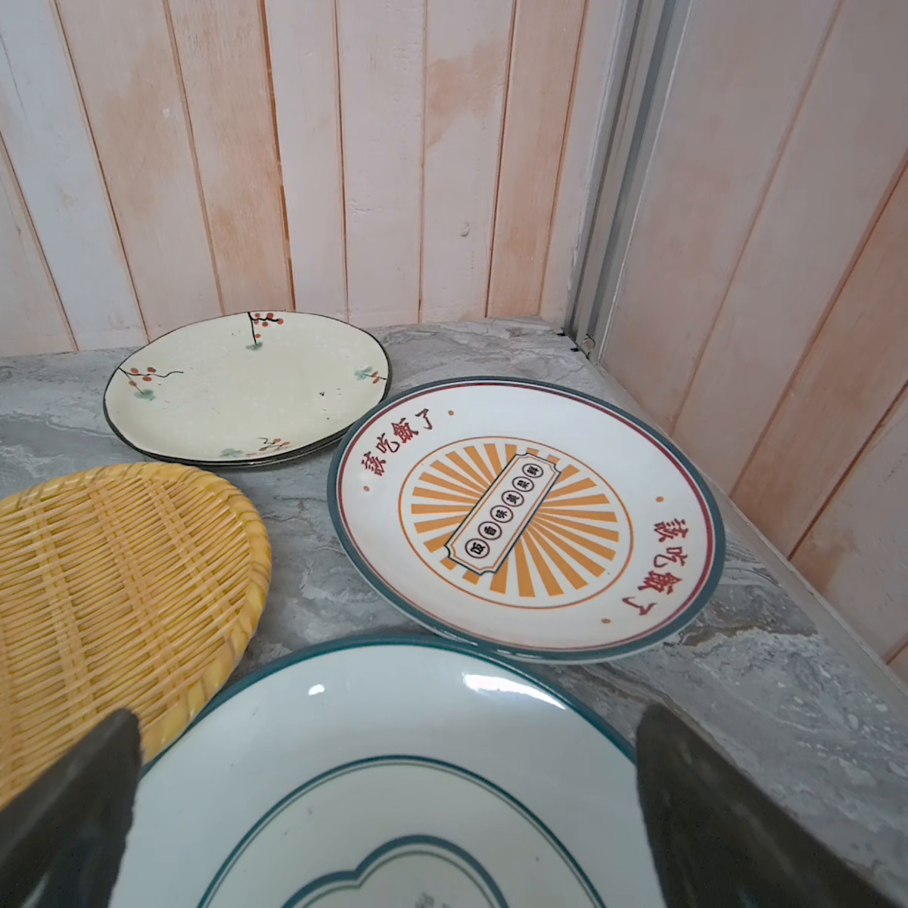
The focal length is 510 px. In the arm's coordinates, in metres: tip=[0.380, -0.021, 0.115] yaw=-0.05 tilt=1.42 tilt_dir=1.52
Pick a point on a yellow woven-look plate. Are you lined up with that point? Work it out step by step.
Yellow woven-look plate: pixel (85, 603)
Where the gripper would land, going straight down: below the image
Offset right in the image ≈ -0.139 m
Offset up in the image ≈ 0.107 m
Image right, in the arm's axes = (cos(yaw), sin(yaw)) = (cos(-0.05), sin(-0.05)) = (0.999, -0.050)
Image up, in the arm's axes = (-sin(yaw), cos(yaw)) = (0.050, 0.999)
Move = offset right × image right + offset up × image up = -0.139 × (0.999, -0.050) + 0.107 × (0.050, 0.999) = (-0.134, 0.114) m
Target = tip + move = (0.380, -0.021) + (-0.134, 0.114) = (0.246, 0.093) m
Length of the move = √((-0.134)² + 0.114²) = 0.176 m
Lined up (within 0.02 m)? 0.176 ≥ 0.02, so no
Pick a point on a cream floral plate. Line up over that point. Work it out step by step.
Cream floral plate: pixel (247, 389)
Where the gripper would land, going straight down: below the image
Offset right in the image ≈ -0.104 m
Offset up in the image ≈ 0.296 m
Image right, in the arm's axes = (cos(yaw), sin(yaw)) = (cos(-0.05), sin(-0.05)) = (0.999, -0.050)
Image up, in the arm's axes = (-sin(yaw), cos(yaw)) = (0.050, 0.999)
Move = offset right × image right + offset up × image up = -0.104 × (0.999, -0.050) + 0.296 × (0.050, 0.999) = (-0.089, 0.301) m
Target = tip + move = (0.380, -0.021) + (-0.089, 0.301) = (0.291, 0.280) m
Length of the move = √((-0.089)² + 0.301²) = 0.314 m
Lined up already (within 0.02 m)? 0.314 ≥ 0.02, so no
